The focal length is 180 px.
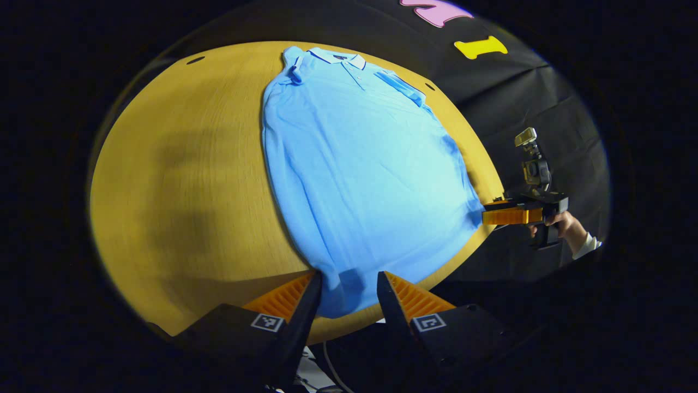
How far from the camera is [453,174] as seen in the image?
0.314 metres

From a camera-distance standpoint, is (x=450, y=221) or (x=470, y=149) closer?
(x=450, y=221)

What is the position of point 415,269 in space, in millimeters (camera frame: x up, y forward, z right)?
(-99, 196, 79)

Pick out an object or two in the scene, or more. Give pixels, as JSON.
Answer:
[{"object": "bench", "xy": [180, 207]}]

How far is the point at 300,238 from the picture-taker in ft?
0.474

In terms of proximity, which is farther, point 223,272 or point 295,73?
point 295,73

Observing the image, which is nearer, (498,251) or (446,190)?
(446,190)

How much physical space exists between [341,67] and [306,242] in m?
0.411

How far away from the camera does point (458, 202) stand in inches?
11.32

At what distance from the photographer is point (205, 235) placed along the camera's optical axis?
0.108 metres

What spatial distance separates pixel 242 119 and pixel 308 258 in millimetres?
185

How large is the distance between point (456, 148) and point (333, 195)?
34.5 cm

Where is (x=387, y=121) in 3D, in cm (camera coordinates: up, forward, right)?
(14.9, 26.6, 5.8)

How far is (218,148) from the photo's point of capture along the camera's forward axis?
133 millimetres

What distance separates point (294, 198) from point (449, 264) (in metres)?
0.251

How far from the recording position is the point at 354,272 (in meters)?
0.161

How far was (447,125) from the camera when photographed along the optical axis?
1.410 ft

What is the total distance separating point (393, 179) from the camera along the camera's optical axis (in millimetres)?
225
